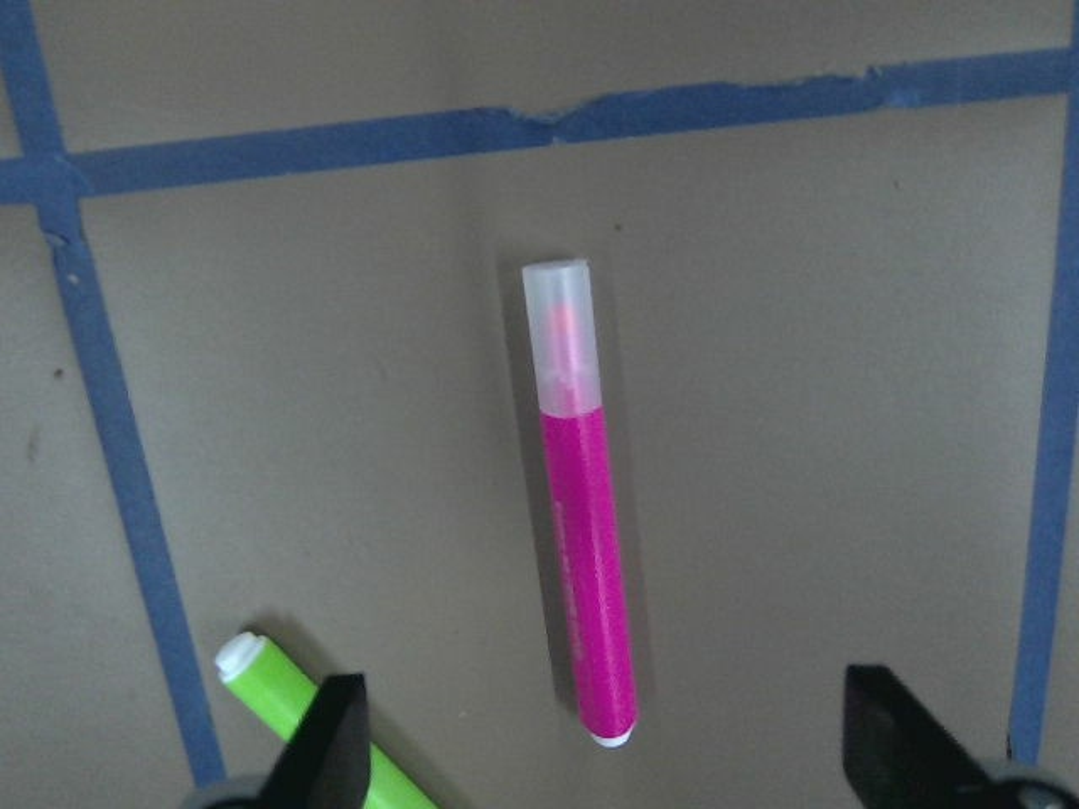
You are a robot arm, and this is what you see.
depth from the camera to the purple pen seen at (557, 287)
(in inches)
7.1in

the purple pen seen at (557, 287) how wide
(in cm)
1.5cm

